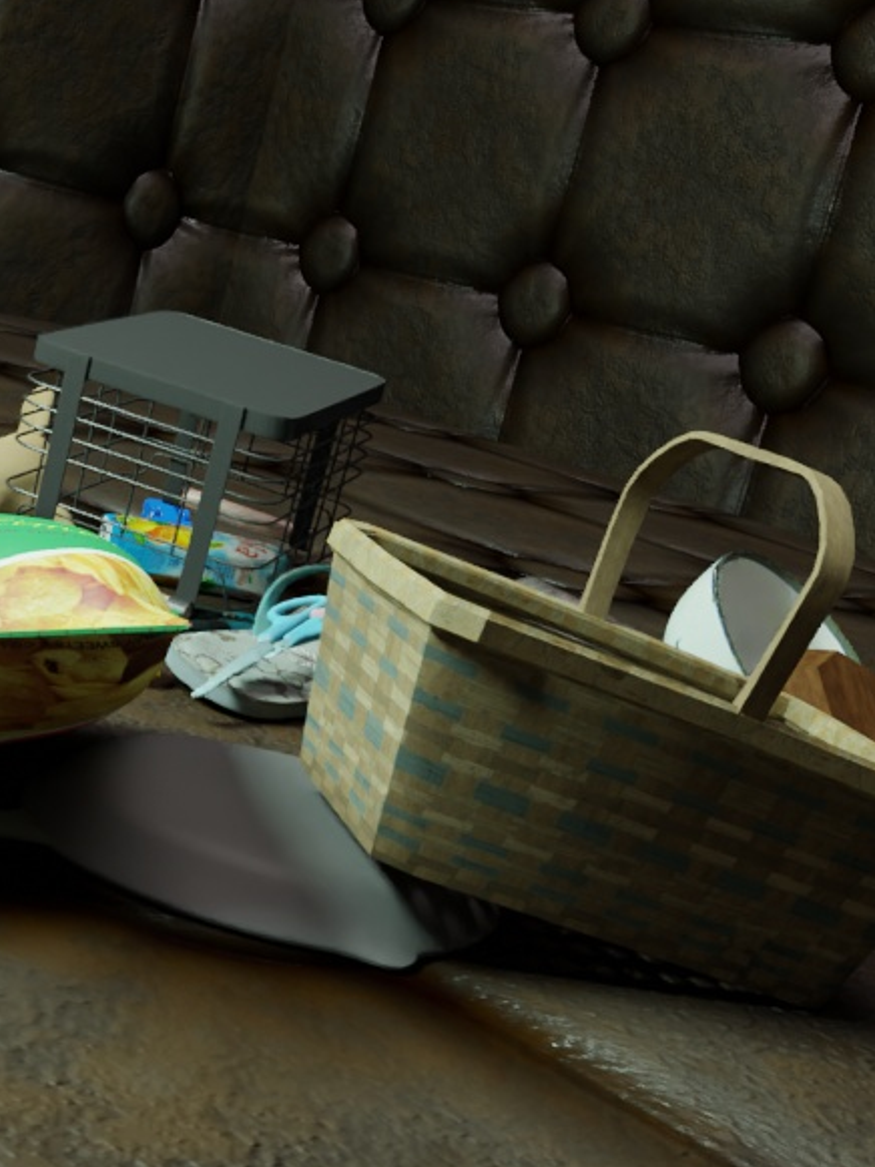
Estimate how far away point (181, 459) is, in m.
1.059
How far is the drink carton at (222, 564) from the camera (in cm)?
123.3
